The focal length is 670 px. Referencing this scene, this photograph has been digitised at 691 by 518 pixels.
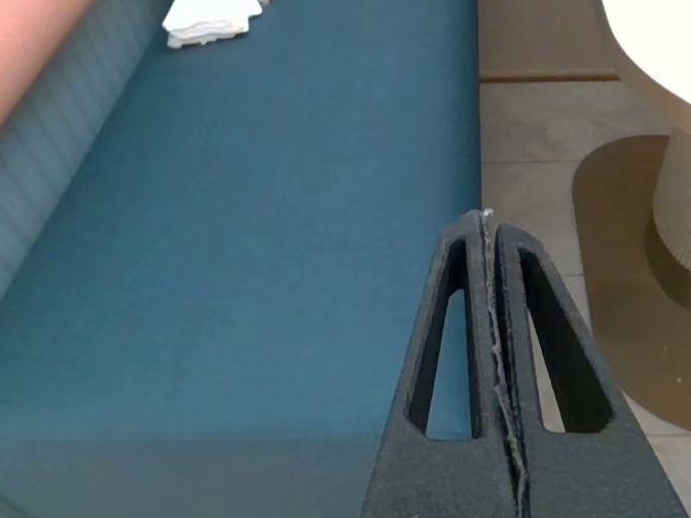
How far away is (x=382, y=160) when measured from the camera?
2.538 ft

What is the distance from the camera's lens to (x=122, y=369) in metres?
0.621

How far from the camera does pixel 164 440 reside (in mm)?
572

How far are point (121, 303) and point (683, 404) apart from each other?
855mm

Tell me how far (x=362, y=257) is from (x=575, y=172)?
0.898 metres

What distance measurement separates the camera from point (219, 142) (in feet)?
2.766

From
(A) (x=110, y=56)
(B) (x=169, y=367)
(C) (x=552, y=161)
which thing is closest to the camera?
(B) (x=169, y=367)

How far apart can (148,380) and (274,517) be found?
212mm

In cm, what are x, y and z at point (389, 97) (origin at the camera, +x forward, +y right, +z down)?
(86.0, 5.8, -20.6)

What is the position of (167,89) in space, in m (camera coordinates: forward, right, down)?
(0.943, -0.237, -0.228)

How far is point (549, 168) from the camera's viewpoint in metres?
1.434

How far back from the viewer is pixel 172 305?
0.667 meters

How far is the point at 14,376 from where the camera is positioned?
63.5 cm

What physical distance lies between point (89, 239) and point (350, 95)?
358 mm

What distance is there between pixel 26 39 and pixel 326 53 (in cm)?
38.6

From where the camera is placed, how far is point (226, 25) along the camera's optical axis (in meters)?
1.015

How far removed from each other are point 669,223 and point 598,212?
0.225 m

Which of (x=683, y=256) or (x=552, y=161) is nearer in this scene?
(x=683, y=256)

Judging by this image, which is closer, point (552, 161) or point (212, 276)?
point (212, 276)

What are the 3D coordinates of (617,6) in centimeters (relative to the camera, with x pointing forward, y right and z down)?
(43.9, 18.4, -17.1)

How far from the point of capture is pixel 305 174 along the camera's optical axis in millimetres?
777

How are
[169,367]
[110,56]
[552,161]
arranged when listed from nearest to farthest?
[169,367] → [110,56] → [552,161]

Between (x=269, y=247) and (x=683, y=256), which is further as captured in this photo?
(x=683, y=256)
